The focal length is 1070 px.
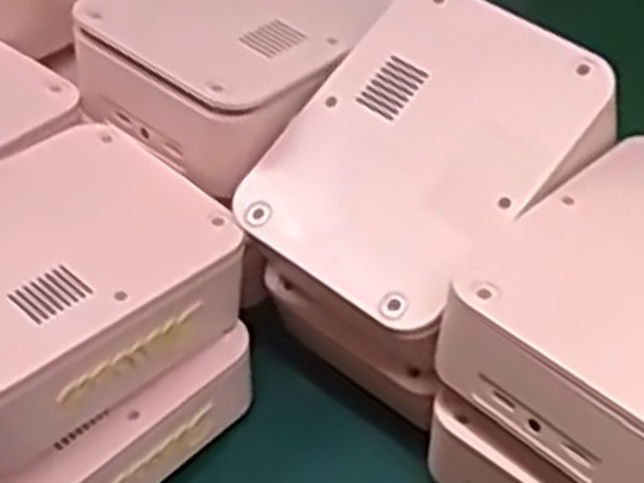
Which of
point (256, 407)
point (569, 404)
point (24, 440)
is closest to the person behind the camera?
point (569, 404)

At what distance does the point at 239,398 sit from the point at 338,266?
8.8cm

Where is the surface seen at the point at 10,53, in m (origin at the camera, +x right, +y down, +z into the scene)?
(-0.132, -0.079, 0.461)

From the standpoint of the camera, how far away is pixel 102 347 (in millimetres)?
370

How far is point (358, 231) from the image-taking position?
0.389m

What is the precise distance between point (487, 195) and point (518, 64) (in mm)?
54

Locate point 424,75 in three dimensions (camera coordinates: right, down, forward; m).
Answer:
(0.039, -0.063, 0.414)

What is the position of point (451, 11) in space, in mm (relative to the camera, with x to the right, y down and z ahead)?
(50, -89, 423)

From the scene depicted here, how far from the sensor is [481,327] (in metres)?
0.345

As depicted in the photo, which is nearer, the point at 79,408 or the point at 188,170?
the point at 79,408

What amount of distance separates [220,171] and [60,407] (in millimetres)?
109

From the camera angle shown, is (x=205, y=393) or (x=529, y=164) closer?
(x=529, y=164)

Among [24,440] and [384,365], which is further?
[384,365]

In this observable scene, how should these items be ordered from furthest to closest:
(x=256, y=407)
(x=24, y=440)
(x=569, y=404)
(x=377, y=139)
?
(x=256, y=407) → (x=377, y=139) → (x=24, y=440) → (x=569, y=404)

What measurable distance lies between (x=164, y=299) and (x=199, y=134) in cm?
7.0

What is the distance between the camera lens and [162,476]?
1.409ft

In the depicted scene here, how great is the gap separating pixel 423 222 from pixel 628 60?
0.958 ft

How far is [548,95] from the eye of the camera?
1.286ft

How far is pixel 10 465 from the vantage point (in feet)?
1.231

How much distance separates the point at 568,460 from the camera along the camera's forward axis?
0.342 metres

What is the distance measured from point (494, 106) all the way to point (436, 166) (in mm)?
31

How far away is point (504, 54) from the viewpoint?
405mm

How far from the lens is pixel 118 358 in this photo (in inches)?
14.89
